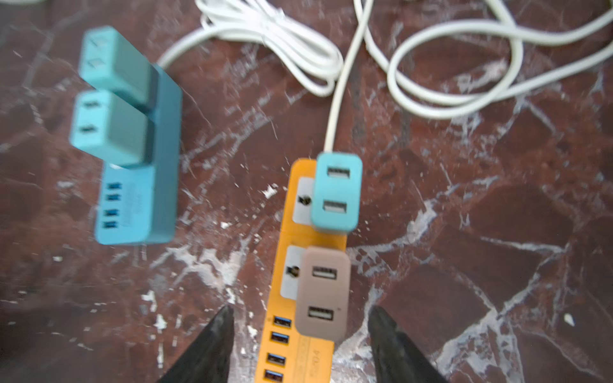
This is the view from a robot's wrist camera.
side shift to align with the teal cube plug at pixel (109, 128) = left 13 centimetres
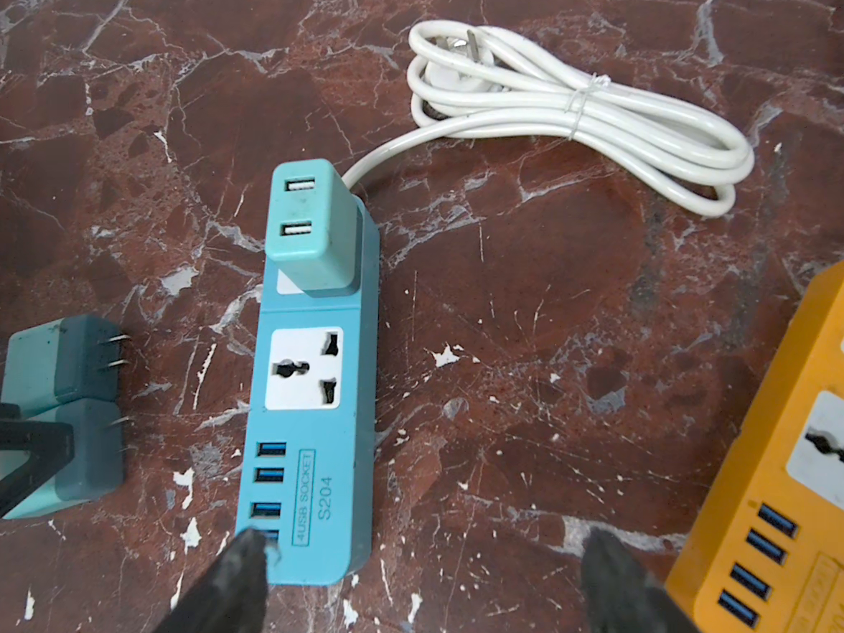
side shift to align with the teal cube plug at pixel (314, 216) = left 4 centimetres
